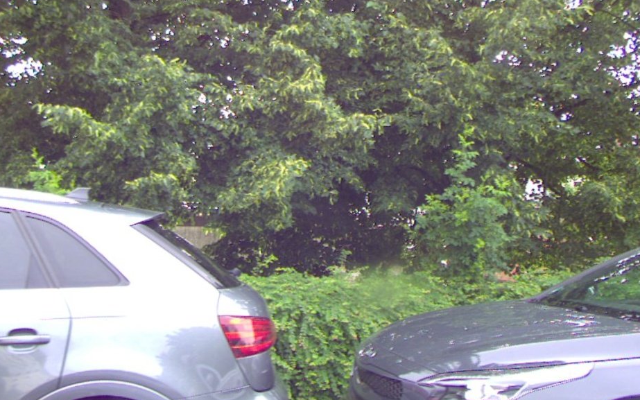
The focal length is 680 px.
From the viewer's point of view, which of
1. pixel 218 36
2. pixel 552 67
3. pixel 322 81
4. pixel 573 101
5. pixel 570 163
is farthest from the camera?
pixel 570 163

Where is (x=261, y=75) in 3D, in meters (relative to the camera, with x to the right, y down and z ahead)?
(-0.57, -1.14, 6.44)

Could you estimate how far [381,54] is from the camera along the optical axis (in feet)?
25.7

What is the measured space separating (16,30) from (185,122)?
2.00 meters

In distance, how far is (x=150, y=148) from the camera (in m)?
5.74

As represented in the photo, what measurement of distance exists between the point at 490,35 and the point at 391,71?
1.34 meters

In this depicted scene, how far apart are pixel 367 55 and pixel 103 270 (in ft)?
18.6

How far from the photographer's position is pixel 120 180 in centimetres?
618

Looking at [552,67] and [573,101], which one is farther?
[573,101]

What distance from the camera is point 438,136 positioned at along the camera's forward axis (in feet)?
22.3

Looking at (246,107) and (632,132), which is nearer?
(246,107)

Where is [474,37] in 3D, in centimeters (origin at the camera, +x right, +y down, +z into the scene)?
(163, -170, 780)

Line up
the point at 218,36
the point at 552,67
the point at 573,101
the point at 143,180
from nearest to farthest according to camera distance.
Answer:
the point at 143,180, the point at 218,36, the point at 552,67, the point at 573,101

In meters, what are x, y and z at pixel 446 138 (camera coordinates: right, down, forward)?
(1.18, -0.57, 6.88)

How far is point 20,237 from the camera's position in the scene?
2.80 metres

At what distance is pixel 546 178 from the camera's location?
1073 centimetres

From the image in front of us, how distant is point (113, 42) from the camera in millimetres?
6859

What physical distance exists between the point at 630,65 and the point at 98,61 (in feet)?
22.6

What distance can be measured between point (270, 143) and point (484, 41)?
2168 millimetres

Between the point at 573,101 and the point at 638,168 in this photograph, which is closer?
the point at 638,168

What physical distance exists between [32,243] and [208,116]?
3.86 metres

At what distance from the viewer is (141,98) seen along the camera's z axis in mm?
5321

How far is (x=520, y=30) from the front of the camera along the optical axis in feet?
20.8
